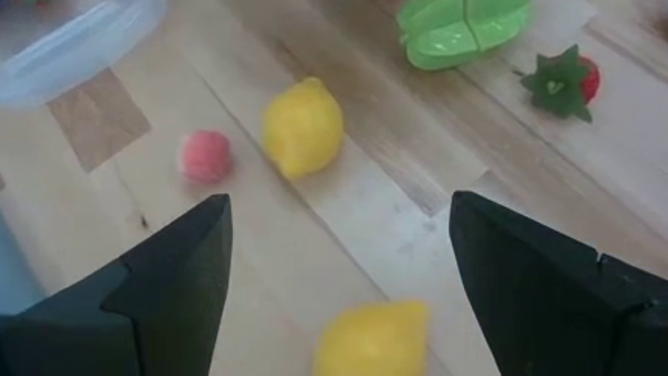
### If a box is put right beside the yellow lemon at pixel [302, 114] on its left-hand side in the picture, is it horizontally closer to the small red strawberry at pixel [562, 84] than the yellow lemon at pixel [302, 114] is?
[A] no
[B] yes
[A]

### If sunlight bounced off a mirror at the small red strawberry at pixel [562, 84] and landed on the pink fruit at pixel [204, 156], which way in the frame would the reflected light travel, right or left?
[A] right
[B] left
[B]

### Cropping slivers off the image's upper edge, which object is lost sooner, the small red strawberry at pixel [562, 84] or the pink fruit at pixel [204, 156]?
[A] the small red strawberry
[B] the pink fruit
[A]

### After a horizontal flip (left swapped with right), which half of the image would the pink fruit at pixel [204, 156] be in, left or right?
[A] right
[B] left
[A]

